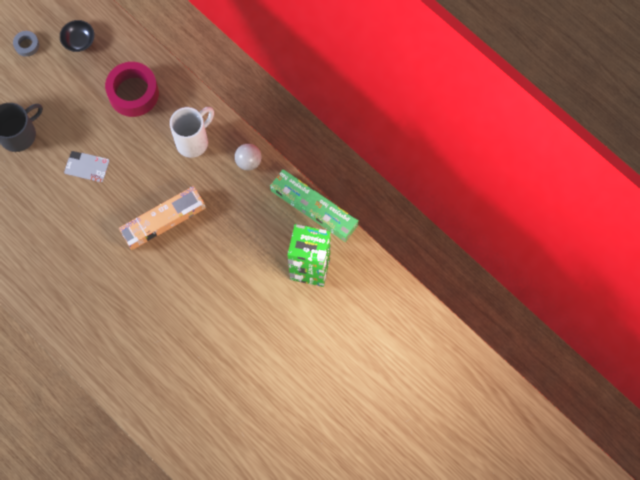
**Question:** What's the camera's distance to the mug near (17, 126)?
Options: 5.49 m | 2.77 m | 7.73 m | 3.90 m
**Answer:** 2.77 m

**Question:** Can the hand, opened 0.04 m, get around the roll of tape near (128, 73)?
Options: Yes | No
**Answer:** No

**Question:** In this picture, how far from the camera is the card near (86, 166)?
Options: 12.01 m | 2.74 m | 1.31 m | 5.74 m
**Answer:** 2.74 m

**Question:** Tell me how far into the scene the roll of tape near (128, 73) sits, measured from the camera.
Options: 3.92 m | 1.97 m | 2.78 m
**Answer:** 2.78 m

